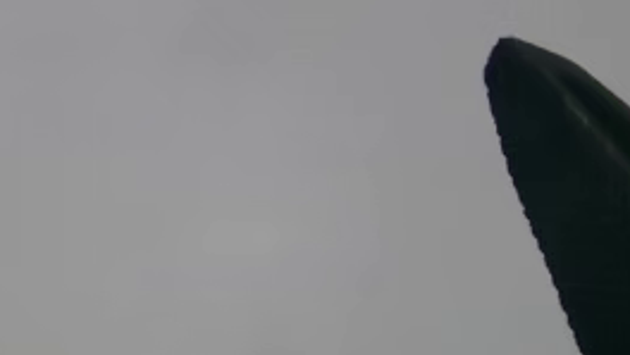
Out of pixel (387, 75) and pixel (187, 148), the one further from the camera is pixel (387, 75).
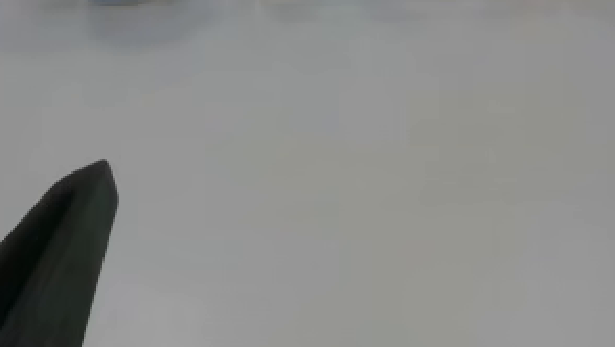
Out of pixel (339, 120) and pixel (434, 42), the one further from the camera is pixel (434, 42).
